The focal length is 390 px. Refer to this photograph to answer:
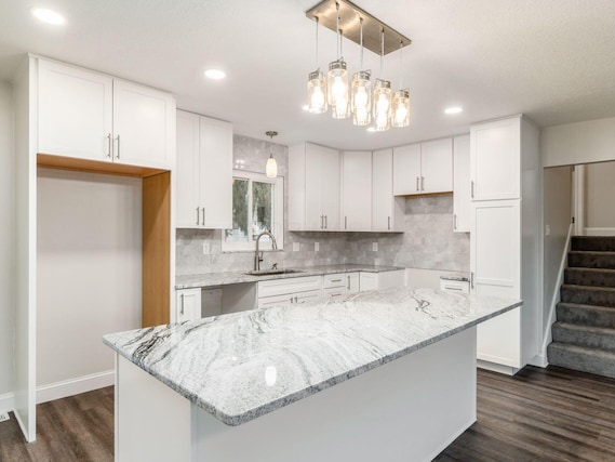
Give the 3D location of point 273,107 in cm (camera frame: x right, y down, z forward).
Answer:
(-29, -106, 332)

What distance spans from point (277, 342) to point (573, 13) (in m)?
2.10

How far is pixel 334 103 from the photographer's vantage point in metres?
1.73

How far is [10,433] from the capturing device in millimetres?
2460

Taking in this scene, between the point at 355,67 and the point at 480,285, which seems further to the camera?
the point at 480,285

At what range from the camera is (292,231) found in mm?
4738

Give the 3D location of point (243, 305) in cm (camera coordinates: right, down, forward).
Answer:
(-63, 73, 378)

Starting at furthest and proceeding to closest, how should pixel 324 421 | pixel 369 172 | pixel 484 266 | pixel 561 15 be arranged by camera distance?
pixel 369 172 > pixel 484 266 > pixel 561 15 > pixel 324 421

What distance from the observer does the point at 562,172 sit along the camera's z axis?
4669 millimetres

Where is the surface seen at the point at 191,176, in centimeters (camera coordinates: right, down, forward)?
(-105, -49, 347)

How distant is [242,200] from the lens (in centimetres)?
435

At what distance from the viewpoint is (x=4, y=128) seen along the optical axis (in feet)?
8.94

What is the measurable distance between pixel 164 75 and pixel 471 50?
77.4 inches

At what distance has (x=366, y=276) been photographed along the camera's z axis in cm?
468

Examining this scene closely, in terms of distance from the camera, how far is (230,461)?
1260mm

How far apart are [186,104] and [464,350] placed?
284 cm

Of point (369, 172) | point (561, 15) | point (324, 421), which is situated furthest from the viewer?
point (369, 172)

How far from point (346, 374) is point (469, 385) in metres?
1.88

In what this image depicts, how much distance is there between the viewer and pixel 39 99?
233 centimetres

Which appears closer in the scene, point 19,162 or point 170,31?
point 170,31

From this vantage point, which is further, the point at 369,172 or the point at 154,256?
the point at 369,172

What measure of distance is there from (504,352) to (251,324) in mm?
2980

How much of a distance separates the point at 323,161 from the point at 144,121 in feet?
7.96
